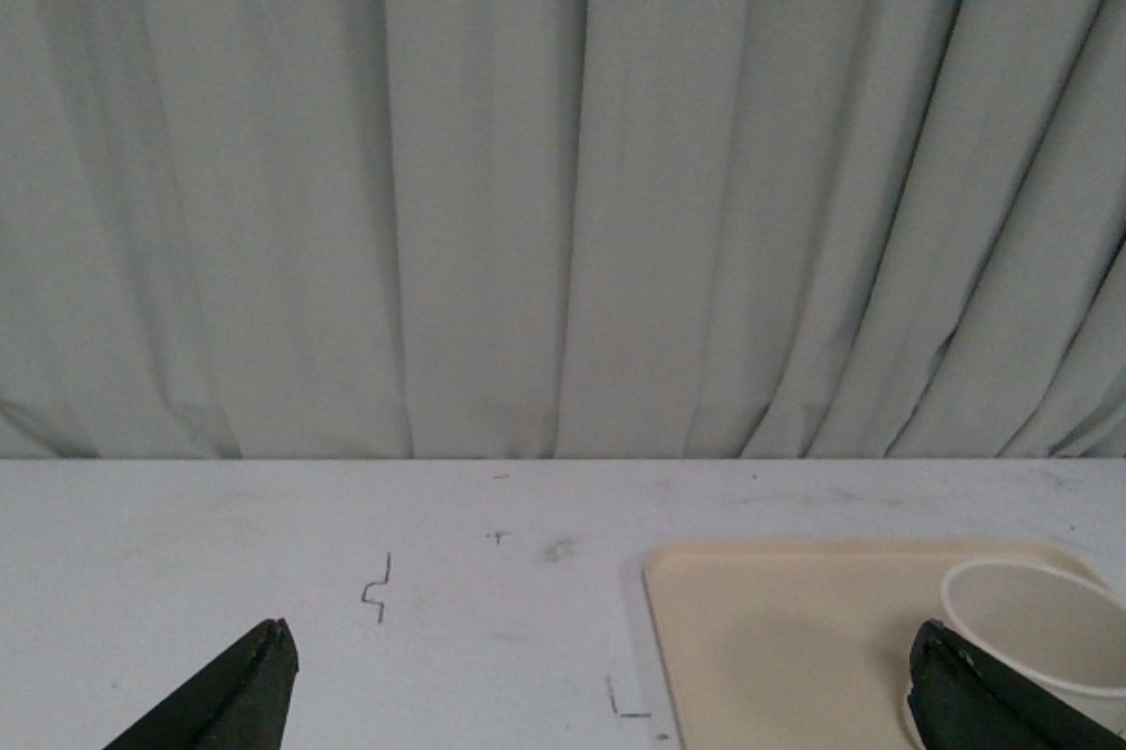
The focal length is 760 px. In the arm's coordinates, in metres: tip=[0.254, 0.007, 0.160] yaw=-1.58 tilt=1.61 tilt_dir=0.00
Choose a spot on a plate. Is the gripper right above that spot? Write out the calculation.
Plate: pixel (775, 657)
Spot straight below the gripper: below the image
Gap right in the image ≈ 0.151 m
Gap up in the image ≈ 0.261 m
Image right, in the arm's axes = (cos(yaw), sin(yaw)) = (cos(-1.58), sin(-1.58)) = (-0.009, -1.000)
Image up, in the arm's axes = (-sin(yaw), cos(yaw)) = (1.000, -0.009)
Move = gap right × image right + gap up × image up = 0.151 × (-0.009, -1.000) + 0.261 × (1.000, -0.009) = (0.260, -0.153) m
Target = tip + move = (0.254, 0.007) + (0.260, -0.153) = (0.514, -0.146) m
Distance to move = √(0.260² + (-0.153)²) = 0.302 m
Lined up (within 0.02 m)? 0.302 ≥ 0.02, so no
